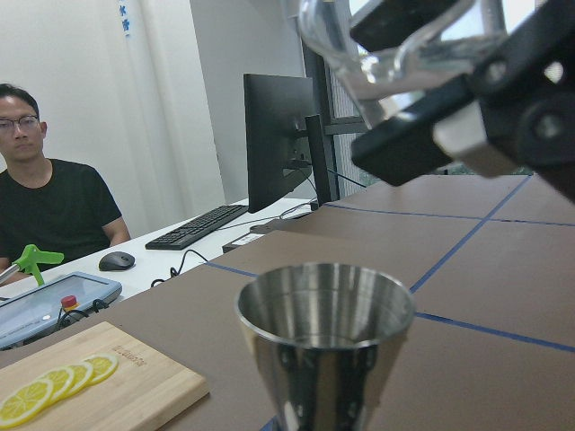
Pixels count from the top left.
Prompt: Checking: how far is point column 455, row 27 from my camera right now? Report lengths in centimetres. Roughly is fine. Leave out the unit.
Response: 11

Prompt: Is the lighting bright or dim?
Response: The scene is brightly and evenly lit.

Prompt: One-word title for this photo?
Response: Robotics

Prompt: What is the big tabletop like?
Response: It is a brown surface marked with blue lines.

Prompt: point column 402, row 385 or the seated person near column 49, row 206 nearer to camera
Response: point column 402, row 385

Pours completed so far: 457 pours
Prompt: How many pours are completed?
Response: 457 pours

